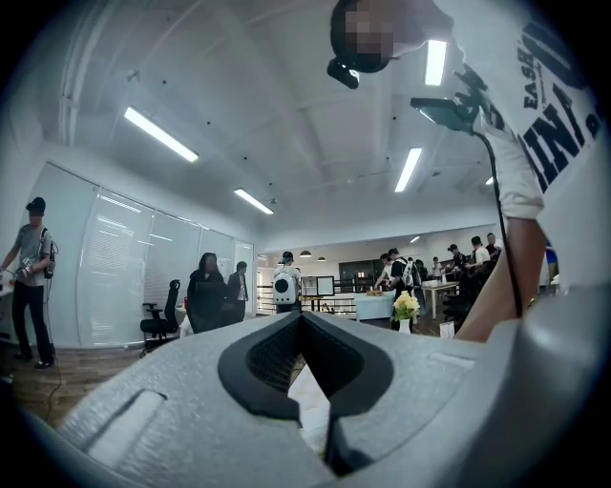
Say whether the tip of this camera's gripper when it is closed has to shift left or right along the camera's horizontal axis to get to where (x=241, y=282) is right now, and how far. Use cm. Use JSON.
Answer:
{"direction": "left", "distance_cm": 136.1}

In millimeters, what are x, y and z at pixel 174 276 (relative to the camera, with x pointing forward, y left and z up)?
(2210, 2524, -684)

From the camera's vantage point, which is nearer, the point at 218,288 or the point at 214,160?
the point at 218,288

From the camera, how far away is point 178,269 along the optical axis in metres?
2.313

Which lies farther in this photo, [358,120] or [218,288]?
[358,120]

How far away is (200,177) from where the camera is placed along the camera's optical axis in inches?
114.16

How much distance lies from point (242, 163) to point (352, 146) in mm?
2539

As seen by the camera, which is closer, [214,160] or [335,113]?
[335,113]

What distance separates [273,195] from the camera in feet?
14.344

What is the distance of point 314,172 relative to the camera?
3.510m

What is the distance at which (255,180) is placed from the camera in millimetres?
3546

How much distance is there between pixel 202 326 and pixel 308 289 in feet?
8.684

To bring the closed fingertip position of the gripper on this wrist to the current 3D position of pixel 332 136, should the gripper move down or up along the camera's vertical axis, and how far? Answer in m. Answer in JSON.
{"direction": "up", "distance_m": 2.185}

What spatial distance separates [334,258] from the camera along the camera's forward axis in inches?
231.80

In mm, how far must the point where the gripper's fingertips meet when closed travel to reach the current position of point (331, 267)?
5998

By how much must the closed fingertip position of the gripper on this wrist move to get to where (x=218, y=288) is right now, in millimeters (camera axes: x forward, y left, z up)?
(1178, 868, -414)

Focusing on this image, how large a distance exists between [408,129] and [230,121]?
3.337 meters

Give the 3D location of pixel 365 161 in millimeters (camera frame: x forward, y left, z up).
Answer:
(3071, -1481, 1952)

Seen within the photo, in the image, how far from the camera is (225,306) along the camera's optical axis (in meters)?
1.263

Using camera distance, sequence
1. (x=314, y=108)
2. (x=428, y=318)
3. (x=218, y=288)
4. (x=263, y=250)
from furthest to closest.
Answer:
(x=263, y=250)
(x=428, y=318)
(x=314, y=108)
(x=218, y=288)

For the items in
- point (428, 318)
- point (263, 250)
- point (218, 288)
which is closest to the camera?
point (218, 288)

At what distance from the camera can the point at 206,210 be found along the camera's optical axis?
3127 millimetres

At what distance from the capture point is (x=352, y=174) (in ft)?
11.640

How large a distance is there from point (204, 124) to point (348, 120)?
103.36 inches

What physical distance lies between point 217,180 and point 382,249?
6126mm

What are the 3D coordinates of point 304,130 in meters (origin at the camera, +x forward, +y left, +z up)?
(2.354, -0.004, 2.149)

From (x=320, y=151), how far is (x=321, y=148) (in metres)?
0.077
